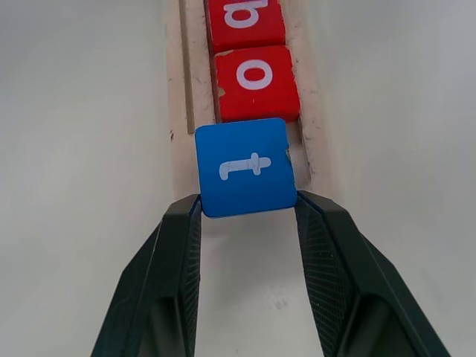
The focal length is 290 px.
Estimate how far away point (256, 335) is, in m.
0.108
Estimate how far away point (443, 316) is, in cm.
10.9
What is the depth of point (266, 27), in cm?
12.2
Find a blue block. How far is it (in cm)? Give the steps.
Position in the image: (245, 169)
Opposite edges: (199, 173), (290, 161)
Size in pixels = √((290 − 199)² + (173 − 161)²) = 92 px
Physical size ≈ 3.0 cm
Depth = focal length × physical size ÷ size in pixels = 290 × 3.0 ÷ 92 = 9.5 cm
